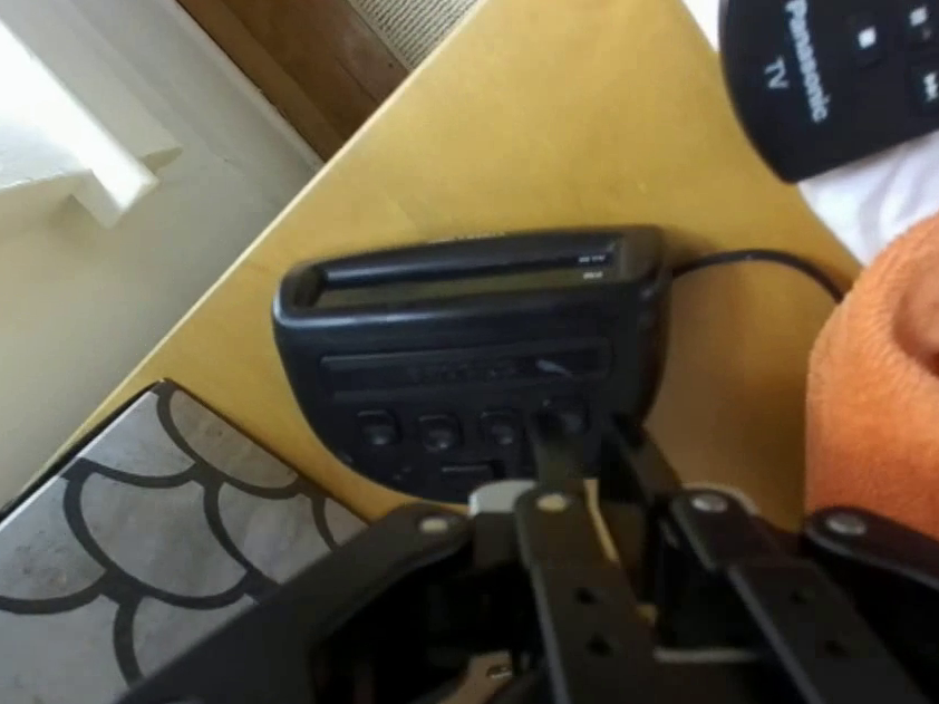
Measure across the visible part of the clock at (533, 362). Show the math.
True size ≈ 9.1 cm
Opposite edges: (293, 392), (665, 346)
Size in the image = √((665 − 293)² + (392 − 346)²) = 375 px
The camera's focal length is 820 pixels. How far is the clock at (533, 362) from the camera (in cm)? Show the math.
Depth = focal length × true size ÷ size in the image = 820 × 9.1 ÷ 375 = 19.9 cm
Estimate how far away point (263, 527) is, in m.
0.222
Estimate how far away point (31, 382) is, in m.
0.437
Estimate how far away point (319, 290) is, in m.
0.212
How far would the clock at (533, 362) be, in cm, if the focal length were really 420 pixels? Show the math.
Depth = focal length × true size ÷ size in the image = 420 × 9.1 ÷ 375 = 10.2 cm
